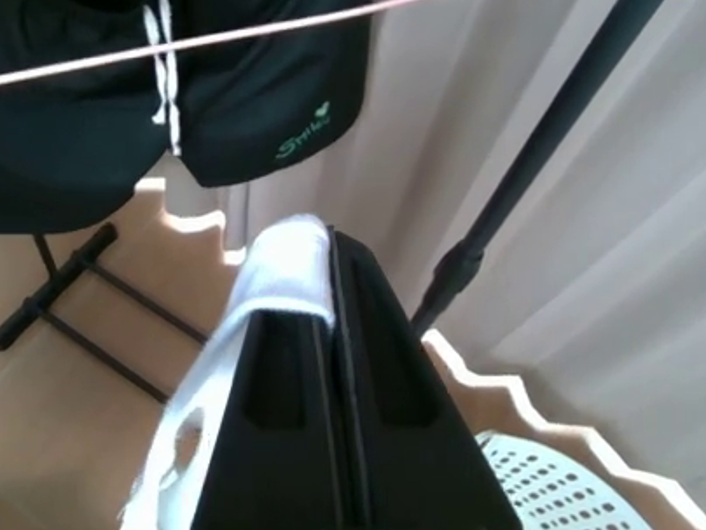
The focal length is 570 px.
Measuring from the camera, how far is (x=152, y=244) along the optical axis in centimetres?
128.8

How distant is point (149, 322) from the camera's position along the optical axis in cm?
119.0

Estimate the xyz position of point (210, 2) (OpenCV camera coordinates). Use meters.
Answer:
(-0.146, -0.268, 0.560)

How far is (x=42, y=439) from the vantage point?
1.035 m

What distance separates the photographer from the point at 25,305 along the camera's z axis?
3.697ft

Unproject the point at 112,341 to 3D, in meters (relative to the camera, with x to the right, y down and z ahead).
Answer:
(-0.521, 0.168, 1.154)

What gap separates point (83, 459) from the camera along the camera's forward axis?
1034 mm

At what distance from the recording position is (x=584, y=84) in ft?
1.156

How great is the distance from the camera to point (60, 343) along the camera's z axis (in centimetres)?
113.6

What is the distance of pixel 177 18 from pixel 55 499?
910 mm

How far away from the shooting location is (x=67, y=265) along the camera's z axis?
1.191 m

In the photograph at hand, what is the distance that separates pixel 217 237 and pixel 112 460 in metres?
0.553

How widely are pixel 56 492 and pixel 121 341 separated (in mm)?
322

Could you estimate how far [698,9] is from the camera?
63.2 cm

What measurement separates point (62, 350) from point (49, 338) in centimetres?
4.2

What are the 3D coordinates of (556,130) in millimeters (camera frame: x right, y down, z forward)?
(129, -86, 383)
